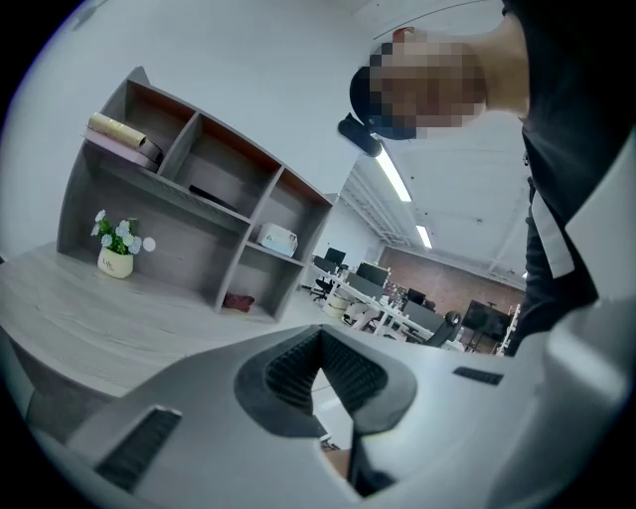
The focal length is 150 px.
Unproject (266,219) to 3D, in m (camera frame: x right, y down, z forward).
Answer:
(-0.205, -0.144, 0.581)

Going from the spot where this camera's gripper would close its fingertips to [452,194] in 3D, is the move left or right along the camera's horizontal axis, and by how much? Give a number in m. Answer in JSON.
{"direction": "right", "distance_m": 2.282}

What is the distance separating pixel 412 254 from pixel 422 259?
0.433 metres

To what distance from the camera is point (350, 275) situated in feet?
9.771

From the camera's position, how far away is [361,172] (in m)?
2.769

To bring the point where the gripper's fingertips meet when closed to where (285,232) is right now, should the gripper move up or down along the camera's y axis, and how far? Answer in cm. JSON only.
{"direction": "up", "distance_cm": 14.1}

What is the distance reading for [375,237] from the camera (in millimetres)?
5143

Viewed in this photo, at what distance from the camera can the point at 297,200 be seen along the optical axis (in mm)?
633

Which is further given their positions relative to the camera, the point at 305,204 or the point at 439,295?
the point at 439,295

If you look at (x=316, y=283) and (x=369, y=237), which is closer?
(x=316, y=283)

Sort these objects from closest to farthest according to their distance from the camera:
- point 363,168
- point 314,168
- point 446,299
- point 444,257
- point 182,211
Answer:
1. point 182,211
2. point 314,168
3. point 363,168
4. point 446,299
5. point 444,257

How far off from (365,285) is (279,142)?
2.594 m

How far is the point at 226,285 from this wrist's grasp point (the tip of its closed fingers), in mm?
463

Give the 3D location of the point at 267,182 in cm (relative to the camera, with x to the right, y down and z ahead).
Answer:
(-17.4, -25.4, 48.0)

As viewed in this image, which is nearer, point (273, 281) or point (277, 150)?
point (277, 150)

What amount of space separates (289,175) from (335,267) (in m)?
3.035

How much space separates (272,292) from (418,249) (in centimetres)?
559.4

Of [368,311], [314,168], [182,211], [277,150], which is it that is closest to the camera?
[182,211]

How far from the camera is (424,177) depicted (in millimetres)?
1999

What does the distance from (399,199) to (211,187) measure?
11.451 feet

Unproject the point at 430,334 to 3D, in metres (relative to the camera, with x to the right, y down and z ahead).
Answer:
(1.459, 1.029, 1.523)

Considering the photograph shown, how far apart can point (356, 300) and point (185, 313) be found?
3163mm

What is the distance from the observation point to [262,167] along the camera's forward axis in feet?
1.630

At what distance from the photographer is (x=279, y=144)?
51.2cm

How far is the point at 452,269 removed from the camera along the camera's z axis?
3877mm

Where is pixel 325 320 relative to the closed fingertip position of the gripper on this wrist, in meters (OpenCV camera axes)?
(0.147, 1.228, 2.656)

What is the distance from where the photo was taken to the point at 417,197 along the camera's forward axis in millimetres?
2591
